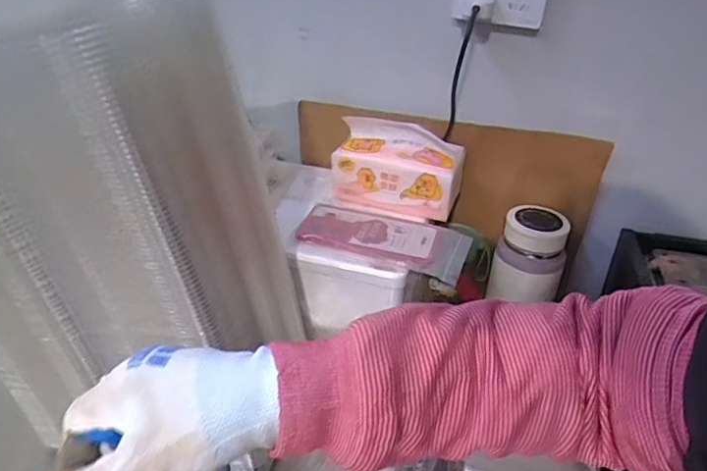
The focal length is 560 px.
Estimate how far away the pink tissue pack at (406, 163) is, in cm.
72.1
